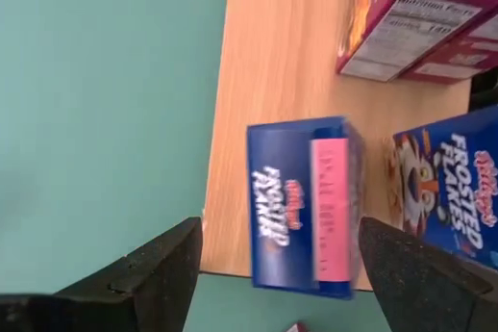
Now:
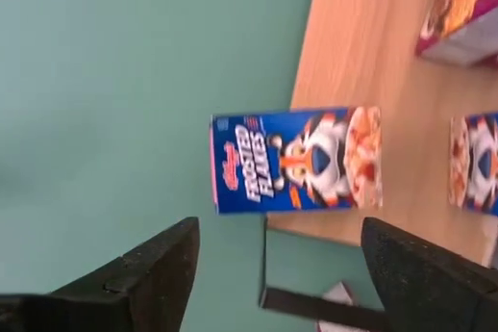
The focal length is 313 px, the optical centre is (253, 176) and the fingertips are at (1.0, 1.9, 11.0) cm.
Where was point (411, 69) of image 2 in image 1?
[334, 90]
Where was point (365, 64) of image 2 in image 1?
[285, 89]
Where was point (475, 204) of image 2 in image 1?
[411, 229]
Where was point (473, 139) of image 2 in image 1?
[401, 158]
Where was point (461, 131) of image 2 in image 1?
[392, 150]
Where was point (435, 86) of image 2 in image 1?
[361, 104]
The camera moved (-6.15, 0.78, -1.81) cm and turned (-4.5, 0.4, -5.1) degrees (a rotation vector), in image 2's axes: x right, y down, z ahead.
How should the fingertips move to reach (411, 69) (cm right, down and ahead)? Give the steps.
Same point in image 1: (334, 90)
Lens distortion: small
Without the rotation = (334, 90) rotated by (4.5, -0.4, 5.1) degrees = (342, 71)
Shift in x = 342 - 411 = -69 px
Pixels from centre = 342 - 253 = 89 px
Depth = (focal length * move right - pixels from centre * move ahead) / shift = (313 * (-6.15) - 89 * (-1.81)) / (-69) = (-1924.95 - (-161.09)) / (-69) = -1763.86 / (-69) = 25.6 cm
Right of the camera ~ 13.2 cm
Down from the camera ~ -8.8 cm
From the fingertips = (right, down, depth) - fingertips = (13.2, -8.8, 25.6) - (1.0, 1.9, 11.0) = (12.2, -10.7, 14.6) cm
Would closing now pinch that exact spot? no
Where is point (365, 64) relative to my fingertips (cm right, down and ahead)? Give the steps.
Same point in image 1: (285, 89)
Lens distortion: small
Without the rotation = (285, 89) rotated by (4.5, -0.4, 5.1) degrees = (292, 65)
Shift in x = 292 - 365 = -73 px
Pixels from centre = 292 - 253 = 39 px
Depth = (focal length * move right - pixels from centre * move ahead) / shift = (313 * (-6.15) - 39 * (-1.81)) / (-73) = (-1924.95 - (-70.59)) / (-73) = -1854.36 / (-73) = 25.4 cm
Right of the camera ~ 9.2 cm
Down from the camera ~ -9.1 cm
From the fingertips = (right, down, depth) - fingertips = (9.2, -9.1, 25.4) - (1.0, 1.9, 11.0) = (8.2, -11.0, 14.4) cm
Would closing now pinch that exact spot? no
